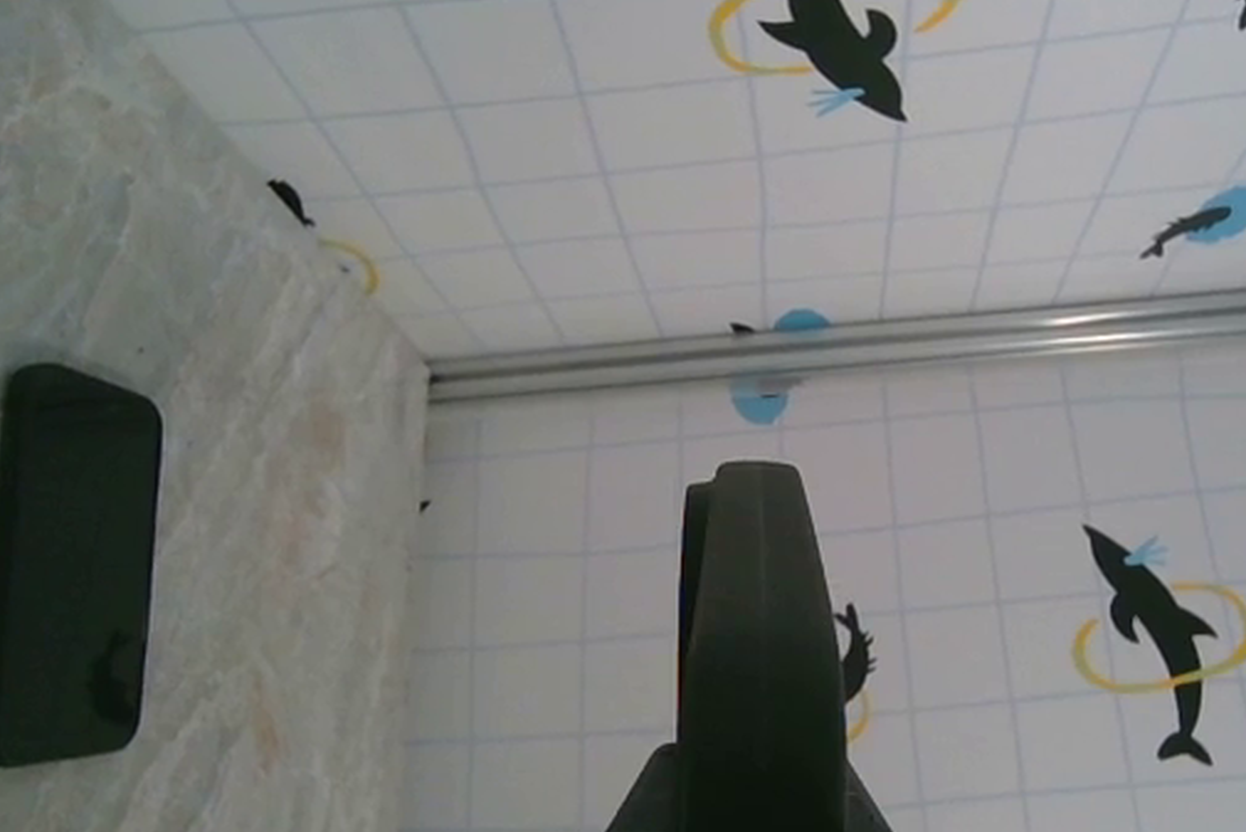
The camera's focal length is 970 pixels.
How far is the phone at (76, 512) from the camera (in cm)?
37.4
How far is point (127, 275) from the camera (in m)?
0.432
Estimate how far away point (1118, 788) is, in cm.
69.8
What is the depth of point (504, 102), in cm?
54.1
